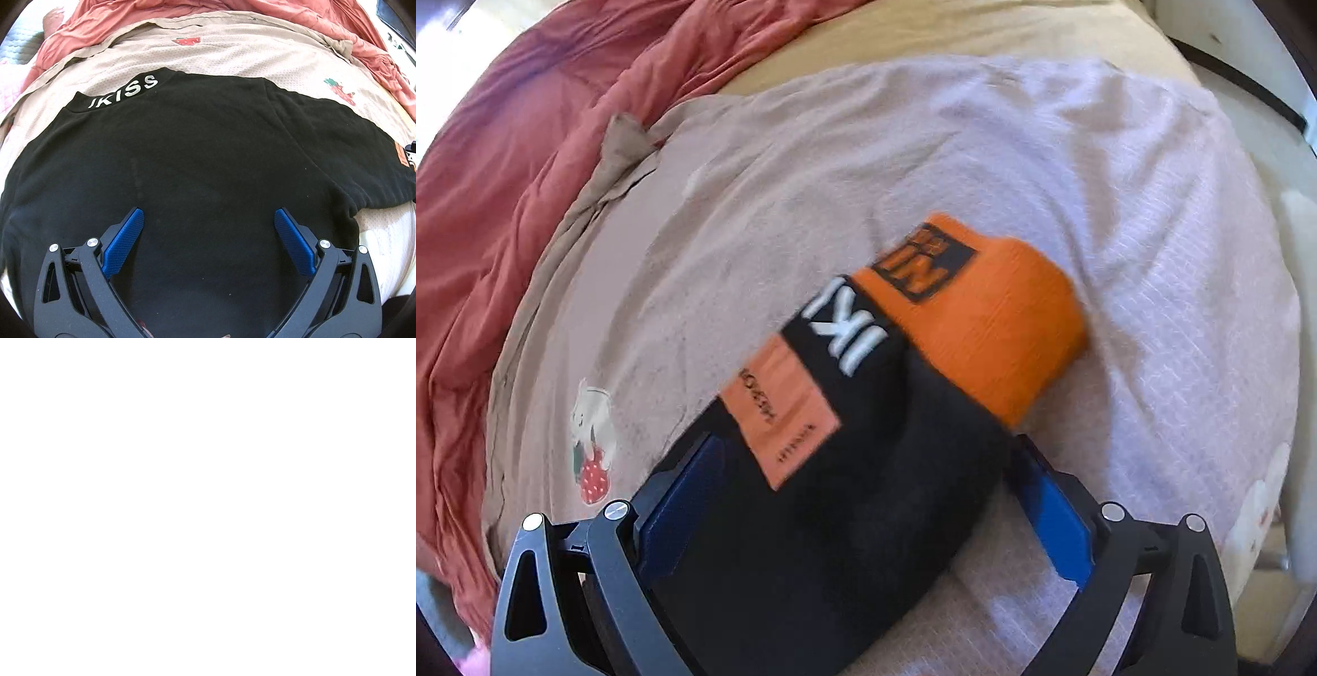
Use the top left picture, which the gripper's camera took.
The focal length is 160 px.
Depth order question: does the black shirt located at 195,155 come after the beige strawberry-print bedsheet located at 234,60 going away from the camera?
nope
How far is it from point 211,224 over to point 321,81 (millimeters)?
272
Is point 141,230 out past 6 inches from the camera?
nope
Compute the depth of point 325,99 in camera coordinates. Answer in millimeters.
158
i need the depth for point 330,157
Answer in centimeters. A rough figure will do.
12
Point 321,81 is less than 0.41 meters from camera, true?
yep
